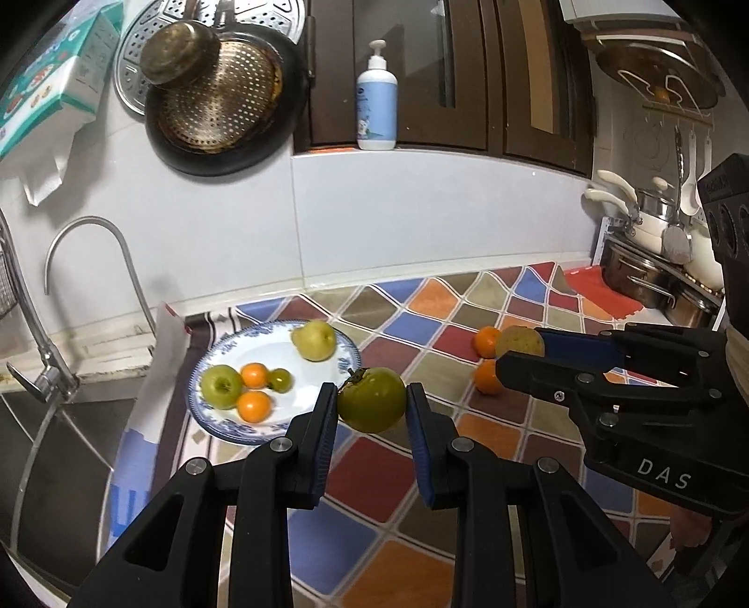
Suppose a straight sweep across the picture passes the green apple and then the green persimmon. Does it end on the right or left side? Right
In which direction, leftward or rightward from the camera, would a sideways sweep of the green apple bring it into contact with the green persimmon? Rightward
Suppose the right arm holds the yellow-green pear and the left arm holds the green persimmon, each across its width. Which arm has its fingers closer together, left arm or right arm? Left arm
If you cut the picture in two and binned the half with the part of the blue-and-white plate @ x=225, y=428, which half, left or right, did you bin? Left
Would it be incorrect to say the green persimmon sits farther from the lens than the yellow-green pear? Yes
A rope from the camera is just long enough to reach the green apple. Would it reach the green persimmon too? Yes
